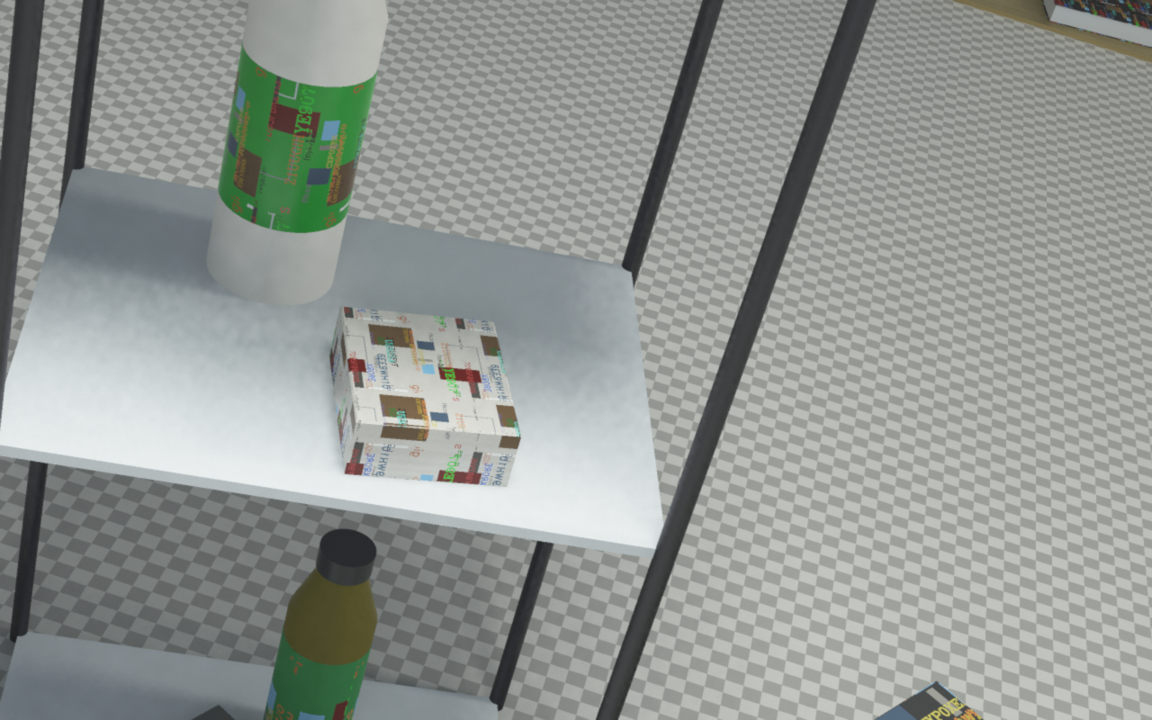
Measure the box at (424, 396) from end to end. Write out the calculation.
Actual span ≈ 7.7 cm
Opposite edges: (334, 389), (512, 403)
Apparent span = √((512 - 334)² + (403 - 389)²) = 179 px
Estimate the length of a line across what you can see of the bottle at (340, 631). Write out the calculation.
Actual span ≈ 4.6 cm
Opposite edges: (285, 619), (371, 639)
Apparent span = √((371 - 285)² + (639 - 619)²) = 88 px
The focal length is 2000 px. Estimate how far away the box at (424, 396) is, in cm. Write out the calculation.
Distance = focal length · actual span / apparent span = 2000 · 7.7 / 179 = 86.0 cm
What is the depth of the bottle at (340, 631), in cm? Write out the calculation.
Distance = focal length · actual span / apparent span = 2000 · 4.6 / 88 = 104.5 cm
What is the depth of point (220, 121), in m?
1.680
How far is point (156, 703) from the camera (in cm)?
112.8
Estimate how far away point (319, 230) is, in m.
0.904
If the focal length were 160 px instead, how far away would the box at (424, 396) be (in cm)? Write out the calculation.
Distance = focal length · actual span / apparent span = 160 · 7.7 / 179 = 6.9 cm
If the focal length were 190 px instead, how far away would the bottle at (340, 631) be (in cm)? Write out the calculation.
Distance = focal length · actual span / apparent span = 190 · 4.6 / 88 = 9.9 cm
